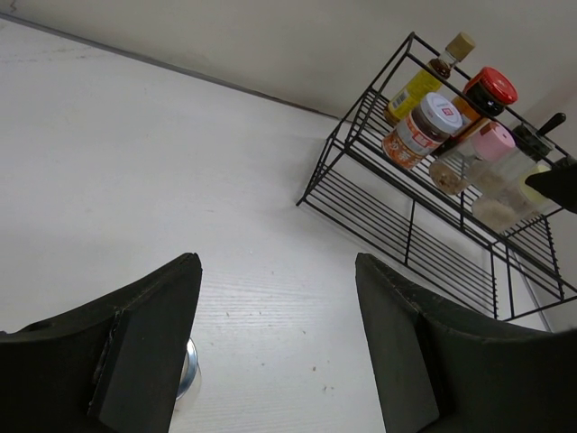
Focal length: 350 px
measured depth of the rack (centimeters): 52
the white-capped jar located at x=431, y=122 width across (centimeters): 6
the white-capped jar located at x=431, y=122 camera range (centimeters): 44
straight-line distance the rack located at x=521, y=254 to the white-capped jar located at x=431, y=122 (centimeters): 26
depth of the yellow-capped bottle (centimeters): 50
